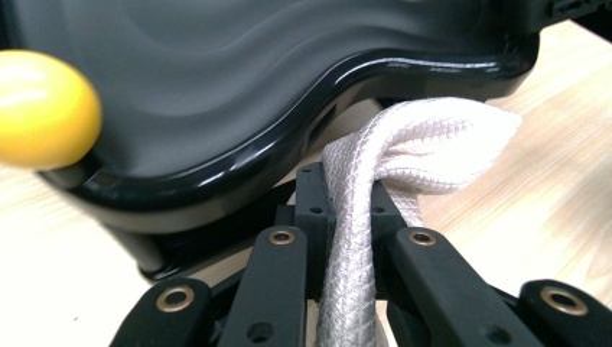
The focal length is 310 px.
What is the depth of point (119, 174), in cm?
10.9
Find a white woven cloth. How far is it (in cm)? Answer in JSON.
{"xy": [432, 140], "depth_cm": 10.3}
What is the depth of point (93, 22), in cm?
13.0
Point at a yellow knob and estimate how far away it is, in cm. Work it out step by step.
Location: (49, 101)
Opposite edges: (50, 57), (50, 168)
Size in pixels = 168 - 57 = 111 px
Actual size ~ 3.1 cm
Depth = focal length * actual size / size in pixels = 310 * 3.1 / 111 = 8.7 cm
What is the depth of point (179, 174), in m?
0.111
